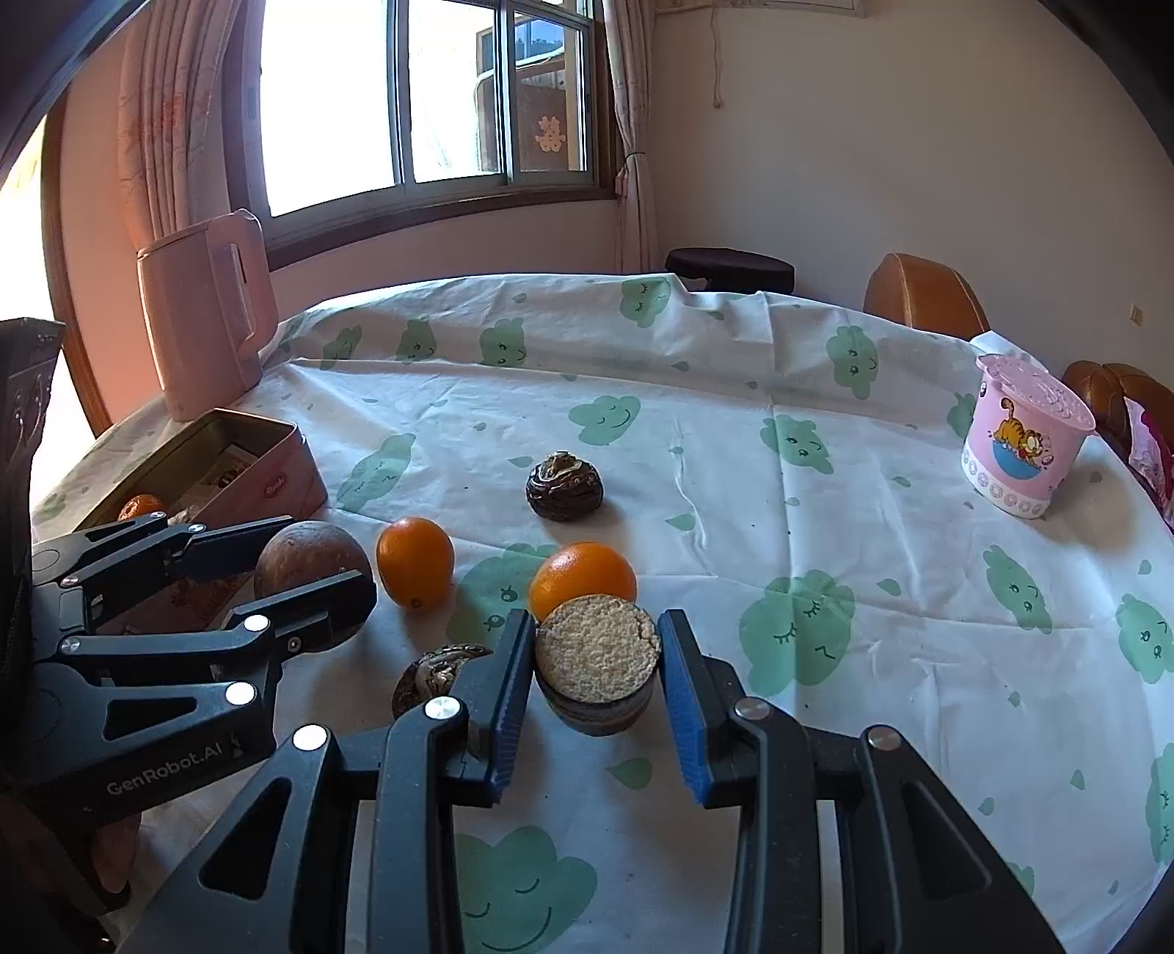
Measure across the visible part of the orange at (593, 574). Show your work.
Actual size ≈ 3.7 cm
Edges: (529, 589), (630, 566)
Size in the image = sqrt((630 - 529)^2 + (589 - 566)^2) = 104 px
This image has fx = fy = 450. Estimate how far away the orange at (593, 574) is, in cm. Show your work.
Distance from the camera = focal length * actual size / size in the image = 450 * 3.7 / 104 = 16.0 cm
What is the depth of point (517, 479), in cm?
24.0
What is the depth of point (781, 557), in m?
0.188
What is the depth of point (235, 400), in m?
0.377
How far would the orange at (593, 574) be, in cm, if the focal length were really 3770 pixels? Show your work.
Distance from the camera = focal length * actual size / size in the image = 3770 * 3.7 / 104 = 134.1 cm
